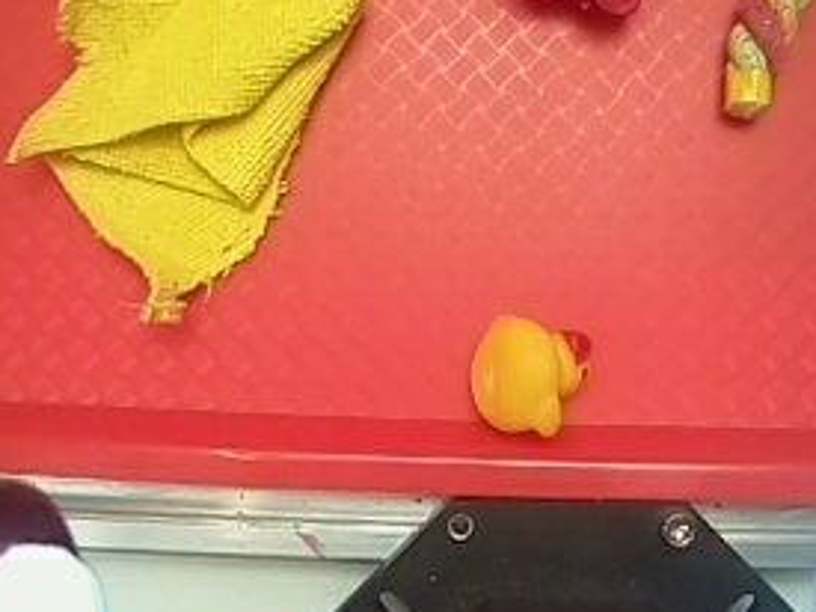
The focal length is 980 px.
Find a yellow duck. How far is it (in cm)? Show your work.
Location: (529, 372)
Endpoints: (511, 432), (541, 326)
Size in pixels = √((541 - 511)² + (432 - 326)²) = 110 px
Physical size ≈ 3.0 cm
Depth = focal length · physical size / size in pixels = 980 · 3.0 / 110 = 26.7 cm
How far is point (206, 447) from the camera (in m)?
0.279
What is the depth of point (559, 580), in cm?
26.4
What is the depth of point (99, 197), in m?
0.293
